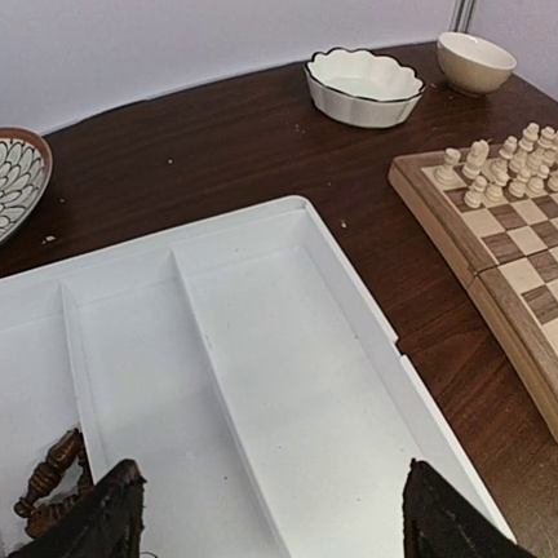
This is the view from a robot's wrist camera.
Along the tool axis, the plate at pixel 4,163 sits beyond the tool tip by 32.6 centimetres.
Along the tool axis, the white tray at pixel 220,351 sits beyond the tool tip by 16.6 centimetres.
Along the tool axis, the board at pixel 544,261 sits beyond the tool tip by 22.3 centimetres.
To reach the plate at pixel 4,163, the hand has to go left.
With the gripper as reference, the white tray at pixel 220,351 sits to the left.
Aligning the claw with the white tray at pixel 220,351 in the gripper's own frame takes 3.6 centimetres left and 8.2 centimetres down.
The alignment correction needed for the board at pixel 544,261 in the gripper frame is 22.3 centimetres right and 4.2 centimetres down.
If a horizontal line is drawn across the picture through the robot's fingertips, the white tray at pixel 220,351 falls above it.
